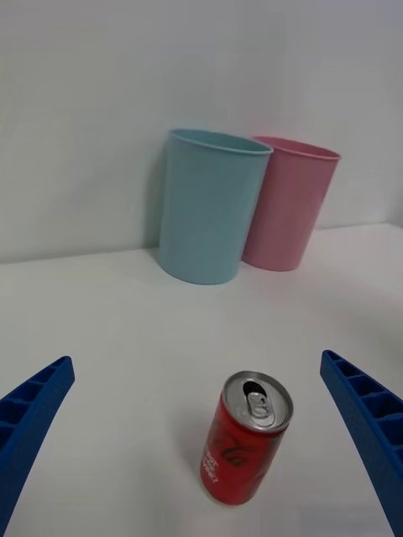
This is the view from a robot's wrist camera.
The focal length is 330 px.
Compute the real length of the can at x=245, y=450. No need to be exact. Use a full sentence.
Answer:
A ruler laid along the can at x=245, y=450 would read about 111 millimetres.
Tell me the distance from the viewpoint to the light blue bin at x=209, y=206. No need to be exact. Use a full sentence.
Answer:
The light blue bin at x=209, y=206 appears at a camera distance of 492 millimetres.
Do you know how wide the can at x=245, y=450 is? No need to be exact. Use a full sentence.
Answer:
To fit around the can at x=245, y=450, the fingers should spread 50 millimetres.
